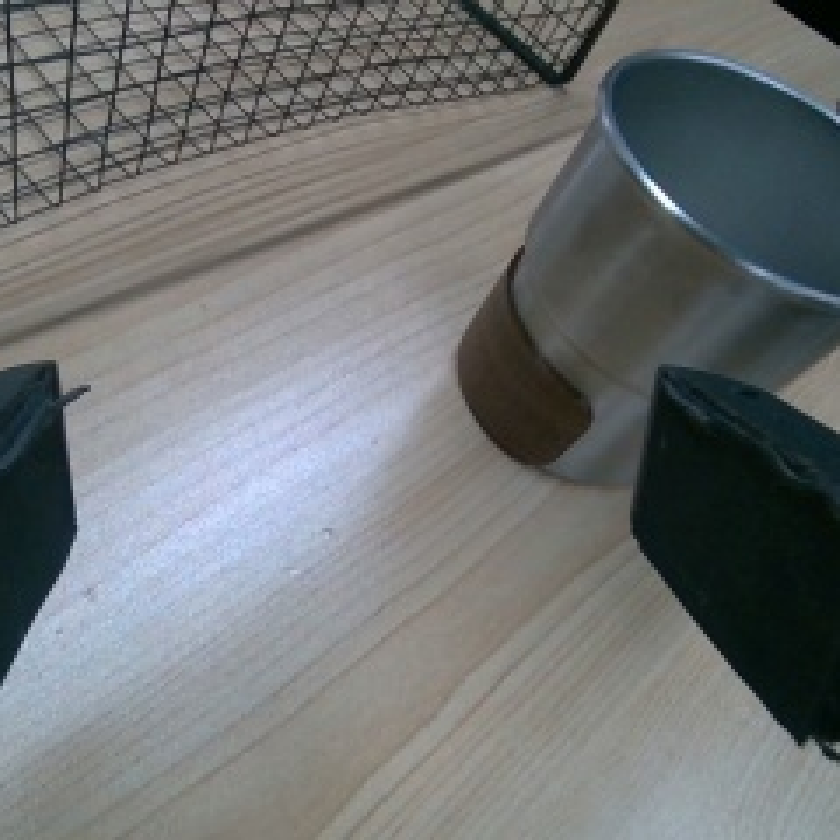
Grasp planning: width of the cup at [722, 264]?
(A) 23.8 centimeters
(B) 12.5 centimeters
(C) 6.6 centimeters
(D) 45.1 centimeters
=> (C) 6.6 centimeters
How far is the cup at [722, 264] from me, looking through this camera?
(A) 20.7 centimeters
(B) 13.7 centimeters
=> (B) 13.7 centimeters
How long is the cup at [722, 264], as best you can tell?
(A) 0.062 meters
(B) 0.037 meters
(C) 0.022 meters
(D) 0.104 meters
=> (D) 0.104 meters
